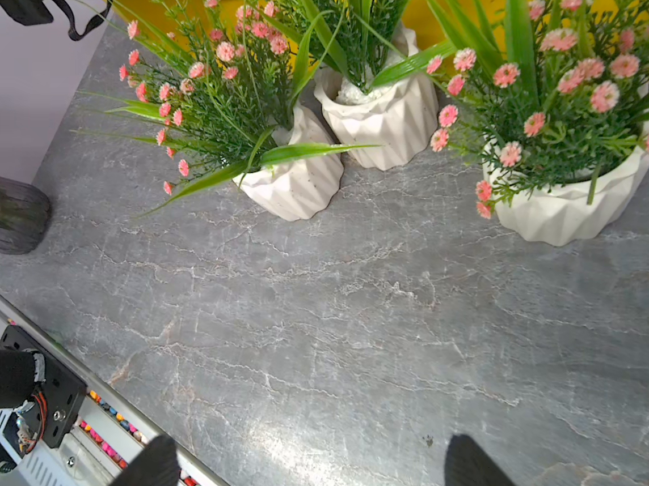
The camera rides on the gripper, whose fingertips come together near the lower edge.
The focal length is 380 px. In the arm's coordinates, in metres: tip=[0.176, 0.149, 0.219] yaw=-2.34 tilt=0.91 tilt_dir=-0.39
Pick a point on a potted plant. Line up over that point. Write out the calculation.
Potted plant: pixel (552, 114)
Spot straight below the gripper: (437, 420)
Error right in the image ≈ 0.083 m
Error up in the image ≈ 0.127 m
Image right, in the arm's axes = (cos(yaw), sin(yaw)) = (cos(-2.34), sin(-2.34)) = (-0.696, -0.718)
Image up, in the arm's axes = (-sin(yaw), cos(yaw)) = (0.718, -0.696)
Move = error right × image right + error up × image up = 0.083 × (-0.696, -0.718) + 0.127 × (0.718, -0.696) = (0.033, -0.148) m
New position = tip + move = (0.176, 0.149) + (0.033, -0.148) = (0.209, 0.001) m
Distance to move = √(0.033² + (-0.148)²) = 0.152 m
Lined up to begin with (within 0.02 m)? 0.152 ≥ 0.02, so no
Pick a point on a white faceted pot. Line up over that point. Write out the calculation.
White faceted pot: pixel (552, 216)
Spot straight below the gripper: (437, 420)
Error right in the image ≈ 0.086 m
Error up in the image ≈ 0.108 m
Image right, in the arm's axes = (cos(yaw), sin(yaw)) = (cos(-2.34), sin(-2.34)) = (-0.696, -0.718)
Image up, in the arm's axes = (-sin(yaw), cos(yaw)) = (0.718, -0.696)
Move = error right × image right + error up × image up = 0.086 × (-0.696, -0.718) + 0.108 × (0.718, -0.696) = (0.018, -0.137) m
New position = tip + move = (0.176, 0.149) + (0.018, -0.137) = (0.194, 0.012) m
Distance to move = √(0.018² + (-0.137)²) = 0.138 m
Lined up to begin with (within 0.02 m)? 0.138 ≥ 0.02, so no
